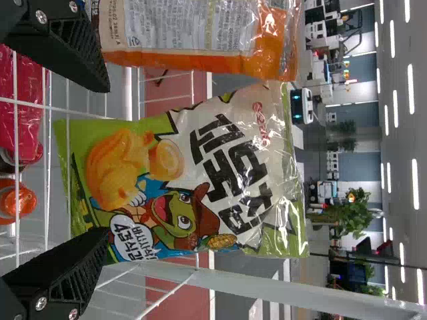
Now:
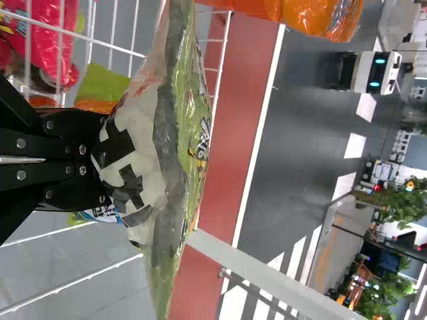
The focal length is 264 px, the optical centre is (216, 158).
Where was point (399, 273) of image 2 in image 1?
[368, 283]
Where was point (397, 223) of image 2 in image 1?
[352, 233]
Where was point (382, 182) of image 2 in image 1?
[328, 200]
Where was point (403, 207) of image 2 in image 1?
[352, 218]
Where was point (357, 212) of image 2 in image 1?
[316, 234]
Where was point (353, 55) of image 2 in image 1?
hidden
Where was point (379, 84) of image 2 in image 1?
[301, 115]
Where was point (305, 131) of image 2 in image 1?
hidden
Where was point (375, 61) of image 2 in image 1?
[292, 98]
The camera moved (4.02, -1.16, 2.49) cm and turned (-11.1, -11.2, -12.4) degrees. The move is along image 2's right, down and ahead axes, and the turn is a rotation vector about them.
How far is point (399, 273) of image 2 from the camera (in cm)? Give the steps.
In image 1: (368, 283)
Lens distortion: small
Without the rotation = (368, 283) rotated by (11.1, 11.2, 12.4) degrees = (400, 272)
Disparity in x = 400 - 399 = 1 px, too small to triangulate
Estimated depth ≈ 681.4 cm
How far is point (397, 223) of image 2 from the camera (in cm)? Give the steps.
In image 1: (352, 233)
Lens distortion: small
Without the rotation = (352, 233) rotated by (11.1, 11.2, 12.4) degrees = (400, 221)
Disparity in x = 400 - 397 = 3 px, too small to triangulate
Estimated depth ≈ 644.2 cm
